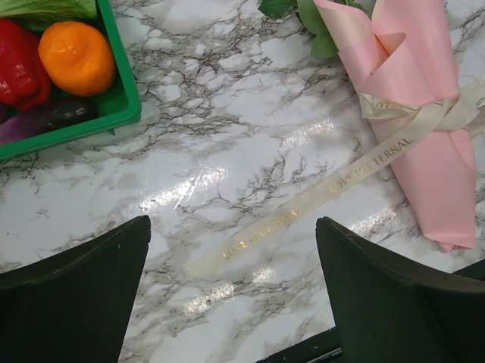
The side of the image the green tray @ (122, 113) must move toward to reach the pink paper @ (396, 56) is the right.
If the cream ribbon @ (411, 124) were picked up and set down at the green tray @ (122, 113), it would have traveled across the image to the left.
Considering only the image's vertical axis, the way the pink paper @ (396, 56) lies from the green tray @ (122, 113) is up.
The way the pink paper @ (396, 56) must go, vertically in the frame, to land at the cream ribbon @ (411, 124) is down.
